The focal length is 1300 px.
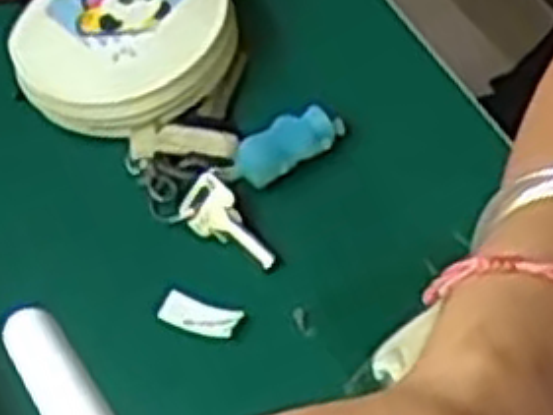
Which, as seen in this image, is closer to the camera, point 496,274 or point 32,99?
point 496,274

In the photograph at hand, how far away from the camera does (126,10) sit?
46.8 centimetres

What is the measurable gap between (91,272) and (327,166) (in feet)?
0.281

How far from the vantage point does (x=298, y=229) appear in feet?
1.381

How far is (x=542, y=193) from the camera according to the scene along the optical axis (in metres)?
0.326

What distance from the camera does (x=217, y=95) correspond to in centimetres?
46.3

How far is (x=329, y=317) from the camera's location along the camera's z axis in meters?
0.394

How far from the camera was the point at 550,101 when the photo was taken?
373mm

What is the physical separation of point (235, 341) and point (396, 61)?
12.3 cm

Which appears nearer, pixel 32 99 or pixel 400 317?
pixel 400 317

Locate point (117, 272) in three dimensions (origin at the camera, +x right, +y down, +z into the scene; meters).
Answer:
(-0.052, 0.021, 0.424)

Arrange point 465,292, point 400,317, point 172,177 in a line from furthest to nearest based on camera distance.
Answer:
point 172,177
point 400,317
point 465,292

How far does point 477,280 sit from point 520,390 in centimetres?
4.4

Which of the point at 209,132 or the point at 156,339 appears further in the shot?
the point at 209,132

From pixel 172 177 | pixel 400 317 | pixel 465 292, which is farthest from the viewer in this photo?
pixel 172 177

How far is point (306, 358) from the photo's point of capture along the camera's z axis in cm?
38.8

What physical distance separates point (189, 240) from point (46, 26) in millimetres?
108

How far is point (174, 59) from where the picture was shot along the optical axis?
1.488ft

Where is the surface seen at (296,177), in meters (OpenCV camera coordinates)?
(0.007, -0.010, 0.432)

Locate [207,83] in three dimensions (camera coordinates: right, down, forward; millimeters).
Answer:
(-24, -44, 460)

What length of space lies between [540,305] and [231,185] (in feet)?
0.545

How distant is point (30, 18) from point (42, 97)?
0.031 metres

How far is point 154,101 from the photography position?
454 mm
